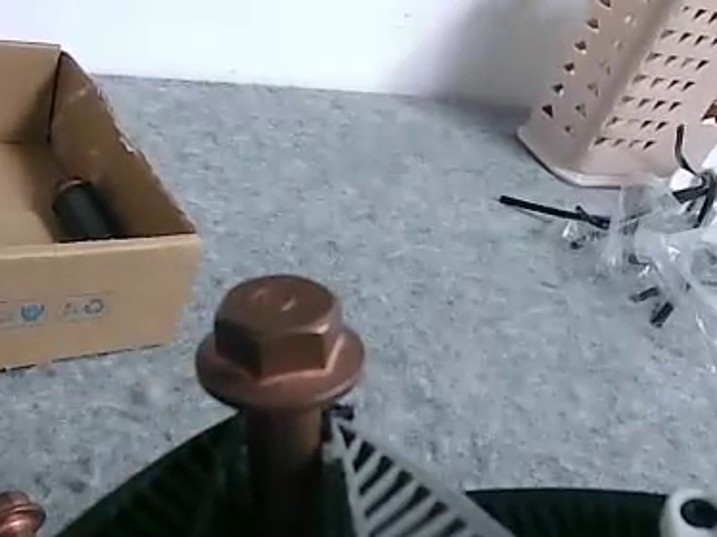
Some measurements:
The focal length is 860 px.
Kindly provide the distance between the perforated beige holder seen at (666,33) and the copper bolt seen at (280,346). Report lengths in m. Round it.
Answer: 0.54
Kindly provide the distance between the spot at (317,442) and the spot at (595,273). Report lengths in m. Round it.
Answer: 0.41
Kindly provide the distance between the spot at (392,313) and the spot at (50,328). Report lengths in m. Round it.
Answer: 0.16
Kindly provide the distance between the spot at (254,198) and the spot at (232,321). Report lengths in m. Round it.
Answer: 0.33
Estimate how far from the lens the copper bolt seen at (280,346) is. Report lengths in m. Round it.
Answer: 0.11
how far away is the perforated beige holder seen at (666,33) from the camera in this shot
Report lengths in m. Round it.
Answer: 0.57
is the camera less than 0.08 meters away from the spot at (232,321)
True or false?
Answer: False.
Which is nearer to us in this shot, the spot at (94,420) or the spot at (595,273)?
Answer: spot at (94,420)
